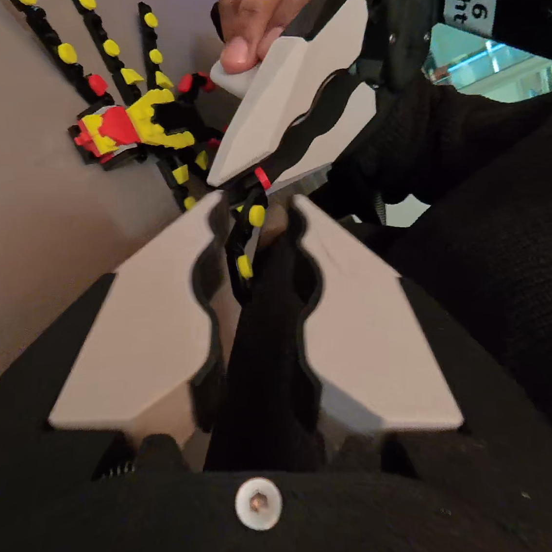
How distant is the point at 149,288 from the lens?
3.57 inches

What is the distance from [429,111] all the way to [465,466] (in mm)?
391

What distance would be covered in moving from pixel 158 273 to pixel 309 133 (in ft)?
0.352

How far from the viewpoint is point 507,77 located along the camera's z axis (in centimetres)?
342.6

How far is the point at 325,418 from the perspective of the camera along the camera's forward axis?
0.249 ft

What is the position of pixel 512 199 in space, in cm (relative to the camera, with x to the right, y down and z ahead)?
(16.1, -5.4, 26.8)

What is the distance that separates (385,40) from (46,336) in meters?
0.185

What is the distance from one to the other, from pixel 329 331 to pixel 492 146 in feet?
1.156

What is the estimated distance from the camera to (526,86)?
13.137ft

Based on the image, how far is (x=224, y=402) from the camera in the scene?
222 mm

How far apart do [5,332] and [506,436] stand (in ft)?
0.438

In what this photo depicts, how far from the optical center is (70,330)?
0.080 meters

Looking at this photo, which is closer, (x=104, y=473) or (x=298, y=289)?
(x=104, y=473)

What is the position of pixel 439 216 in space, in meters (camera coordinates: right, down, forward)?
(0.125, -0.047, 0.300)

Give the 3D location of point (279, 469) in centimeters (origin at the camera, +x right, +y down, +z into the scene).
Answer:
(0.1, 9.0, 19.6)

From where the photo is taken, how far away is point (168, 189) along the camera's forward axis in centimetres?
21.0

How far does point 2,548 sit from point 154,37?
0.249 m

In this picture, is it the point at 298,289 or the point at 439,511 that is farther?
the point at 298,289

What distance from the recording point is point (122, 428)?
0.065 m

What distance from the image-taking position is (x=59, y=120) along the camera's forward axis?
15.7cm
